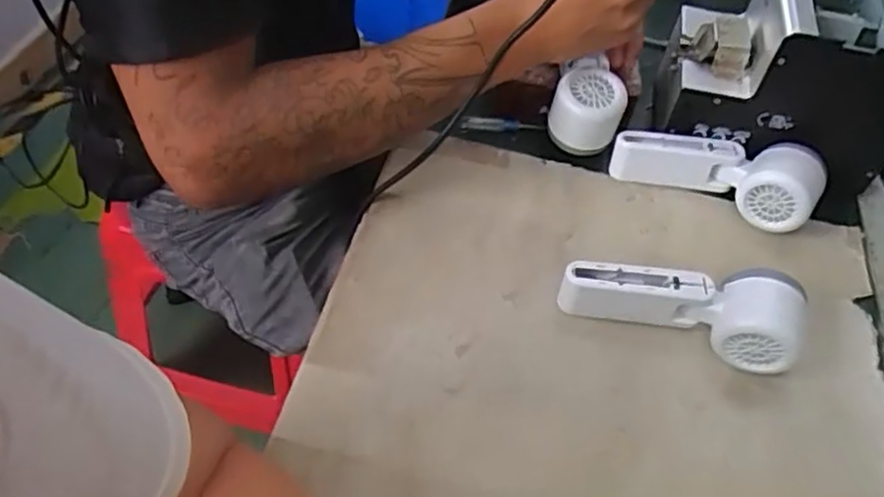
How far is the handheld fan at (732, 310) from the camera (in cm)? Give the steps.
Edge pixels: (557, 305), (807, 316)
Physical span ≈ 17.6 cm
Span in the image = √((807 − 557)² + (316 − 305)²) = 250 px
Focal length ≈ 720 px
Distance = focal length × physical span / span in the image = 720 × 17.6 / 250 = 50.7 cm
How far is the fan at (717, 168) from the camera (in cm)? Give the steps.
Edge pixels: (613, 146), (820, 197)
Physical span ≈ 17.8 cm
Span in the image = √((820 − 613)² + (197 − 146)²) = 213 px
Distance = focal length × physical span / span in the image = 720 × 17.8 / 213 = 60.2 cm
